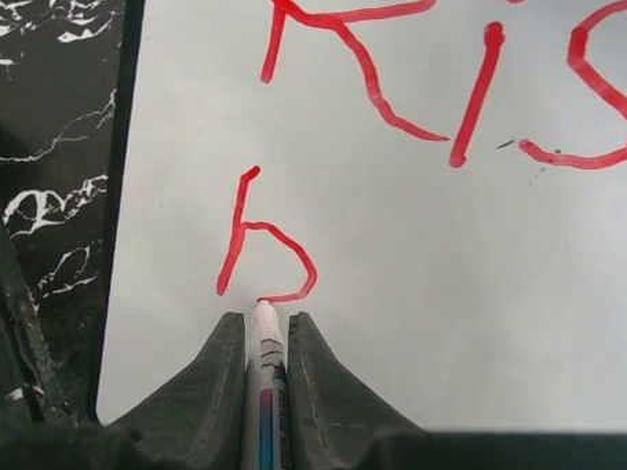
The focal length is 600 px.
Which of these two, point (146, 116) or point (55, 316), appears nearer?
point (146, 116)

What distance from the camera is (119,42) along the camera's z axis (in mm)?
370

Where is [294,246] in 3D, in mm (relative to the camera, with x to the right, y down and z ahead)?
(-6, 3, 180)

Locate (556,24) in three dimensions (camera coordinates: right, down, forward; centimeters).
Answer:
(4.9, -4.3, 12.6)

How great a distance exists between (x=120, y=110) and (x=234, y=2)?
5.2 cm

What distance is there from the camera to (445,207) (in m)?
0.156

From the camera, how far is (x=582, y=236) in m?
0.147

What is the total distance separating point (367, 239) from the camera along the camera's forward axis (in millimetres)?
170

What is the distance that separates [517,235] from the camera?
6.01 inches

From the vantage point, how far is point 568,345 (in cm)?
16.3

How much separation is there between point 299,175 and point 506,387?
8.6 cm

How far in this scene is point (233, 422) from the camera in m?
0.080

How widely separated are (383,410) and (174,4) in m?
0.116

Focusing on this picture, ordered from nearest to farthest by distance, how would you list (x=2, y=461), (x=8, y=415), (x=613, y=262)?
(x=2, y=461), (x=613, y=262), (x=8, y=415)

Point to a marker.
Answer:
[269, 448]

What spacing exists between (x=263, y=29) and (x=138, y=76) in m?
0.042

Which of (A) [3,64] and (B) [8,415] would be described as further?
(A) [3,64]

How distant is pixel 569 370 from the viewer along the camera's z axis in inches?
6.54
